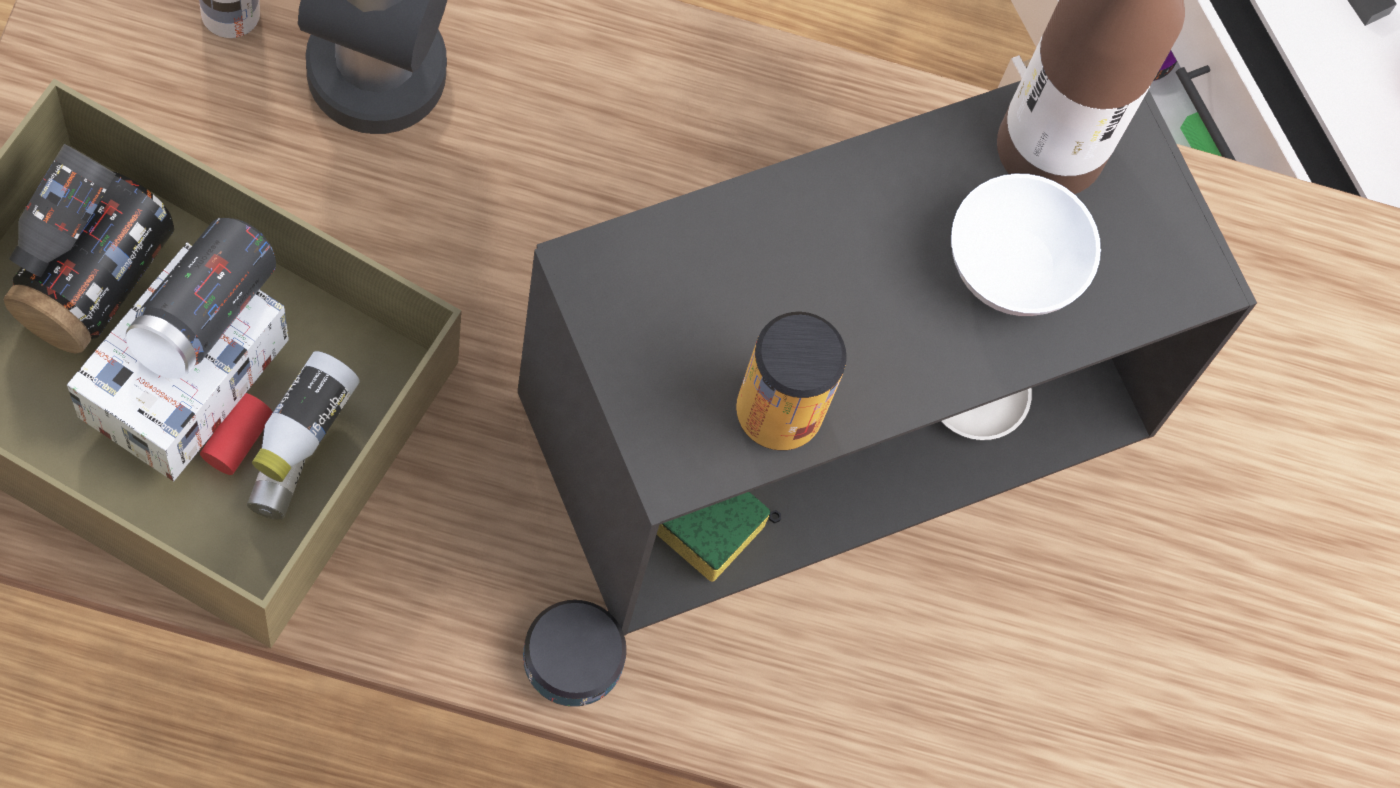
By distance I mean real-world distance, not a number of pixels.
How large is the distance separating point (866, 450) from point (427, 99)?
19.65 inches

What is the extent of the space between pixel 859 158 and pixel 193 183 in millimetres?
587

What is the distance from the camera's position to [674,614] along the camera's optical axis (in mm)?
2317

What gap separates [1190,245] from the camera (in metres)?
2.15

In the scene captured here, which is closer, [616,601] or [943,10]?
[616,601]

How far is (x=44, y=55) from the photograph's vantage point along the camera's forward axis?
2.44 m

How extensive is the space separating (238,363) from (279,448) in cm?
7.8

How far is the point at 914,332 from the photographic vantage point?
2.10 meters

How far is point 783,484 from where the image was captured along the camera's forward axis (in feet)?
7.77

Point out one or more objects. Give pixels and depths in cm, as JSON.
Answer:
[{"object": "bowl", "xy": [1025, 245], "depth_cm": 213.0}, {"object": "cylinder", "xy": [236, 434], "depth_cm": 230.2}]

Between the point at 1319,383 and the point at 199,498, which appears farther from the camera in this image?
the point at 1319,383

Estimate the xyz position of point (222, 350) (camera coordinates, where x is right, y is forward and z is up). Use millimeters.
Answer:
(-394, 2257, 36)

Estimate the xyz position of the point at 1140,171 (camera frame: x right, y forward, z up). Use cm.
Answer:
(34.9, 216.8, 17.6)

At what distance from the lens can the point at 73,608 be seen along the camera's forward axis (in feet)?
10.47

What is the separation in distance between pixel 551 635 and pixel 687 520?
0.494 feet

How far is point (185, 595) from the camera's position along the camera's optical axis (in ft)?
7.46

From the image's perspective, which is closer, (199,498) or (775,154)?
(199,498)

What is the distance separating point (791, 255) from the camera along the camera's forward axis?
2110mm
